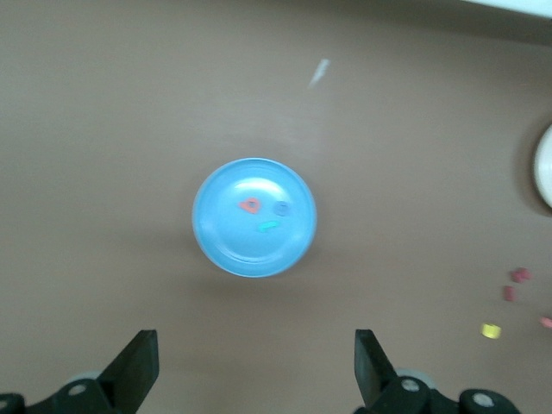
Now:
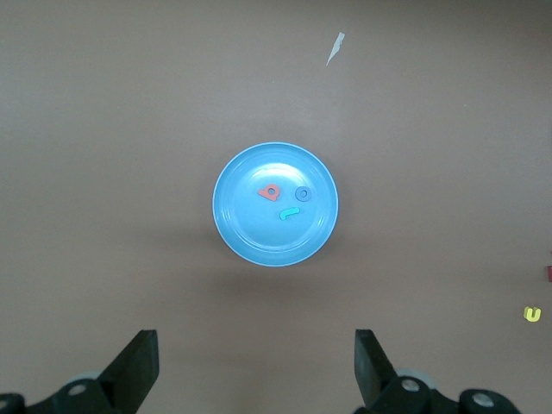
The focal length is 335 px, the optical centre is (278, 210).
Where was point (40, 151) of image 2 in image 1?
[22, 153]
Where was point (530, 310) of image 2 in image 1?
[488, 326]
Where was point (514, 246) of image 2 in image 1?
[476, 266]
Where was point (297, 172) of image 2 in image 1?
[278, 187]
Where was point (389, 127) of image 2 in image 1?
[366, 149]
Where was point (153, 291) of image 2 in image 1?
[130, 297]
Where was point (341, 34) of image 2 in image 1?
[326, 60]
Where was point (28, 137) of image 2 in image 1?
[10, 138]
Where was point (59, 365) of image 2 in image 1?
[26, 369]
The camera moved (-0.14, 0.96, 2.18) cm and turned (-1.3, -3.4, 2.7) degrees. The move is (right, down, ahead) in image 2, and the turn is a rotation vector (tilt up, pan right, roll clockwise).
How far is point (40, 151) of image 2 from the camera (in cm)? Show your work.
Same point in image 1: (22, 153)
Lens distortion: small
With the camera's turn undone = (22, 153) rotated by (1.3, 3.4, -2.7) degrees = (49, 159)
Disparity in x = 49 - 40 = 9 px, too small to triangulate
Depth by eye ≈ 53.5 cm
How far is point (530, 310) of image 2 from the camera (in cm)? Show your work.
Same point in image 1: (488, 326)
Lens distortion: small
With the camera's turn undone = (488, 326) rotated by (1.3, 3.4, -2.7) degrees = (520, 311)
Disparity in x = 520 - 530 = -10 px
Pixels from centre = 520 - 278 = 242 px
Depth = (focal length × move right - pixels from centre × move ahead) / disparity = (335 × (-0.14) - 242 × 2.18) / (-10) = (-46.9 - 527.56) / (-10) = -574.46 / (-10) = 57.4 cm
